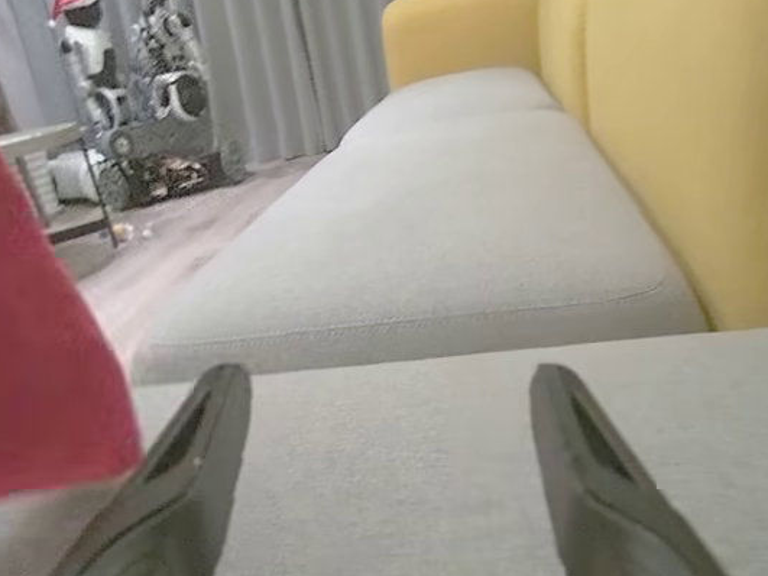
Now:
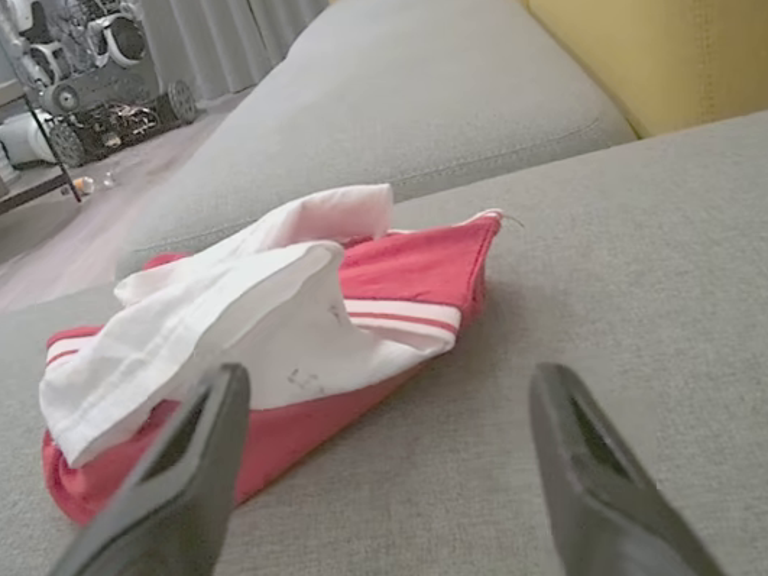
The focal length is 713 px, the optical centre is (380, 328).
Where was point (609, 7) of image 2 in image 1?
[683, 165]
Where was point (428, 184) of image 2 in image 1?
[472, 329]
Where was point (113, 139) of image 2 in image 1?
[160, 189]
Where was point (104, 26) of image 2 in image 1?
[170, 82]
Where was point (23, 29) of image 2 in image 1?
[92, 73]
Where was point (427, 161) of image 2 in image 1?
[474, 302]
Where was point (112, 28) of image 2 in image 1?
[177, 84]
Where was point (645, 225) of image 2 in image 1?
[733, 482]
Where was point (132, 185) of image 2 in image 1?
[169, 239]
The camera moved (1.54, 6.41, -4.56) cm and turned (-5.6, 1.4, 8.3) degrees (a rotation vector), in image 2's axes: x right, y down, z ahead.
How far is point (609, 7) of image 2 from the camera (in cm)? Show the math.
In image 1: (683, 165)
Lens distortion: small
With the camera's turn undone = (683, 165) rotated by (5.6, -1.4, -8.3) degrees = (639, 50)
Shift in y = 50 - 7 = 43 px
Pixels from centre = 50 - 328 = -278 px
Depth = (focal length * move down - pixels from centre * move ahead) / shift = (713 * 6.41 - (-278) * (-4.56)) / 43 = (4570.33 - 1267.68) / 43 = 3302.65 / 43 = 76.8 cm
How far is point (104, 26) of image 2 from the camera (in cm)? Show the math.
In image 1: (170, 82)
Lens distortion: small
With the camera's turn undone = (170, 82) rotated by (5.6, -1.4, -8.3) degrees = (102, 35)
Shift in y = 35 - 26 = 9 px, too small to triangulate
Depth ~ 330.7 cm
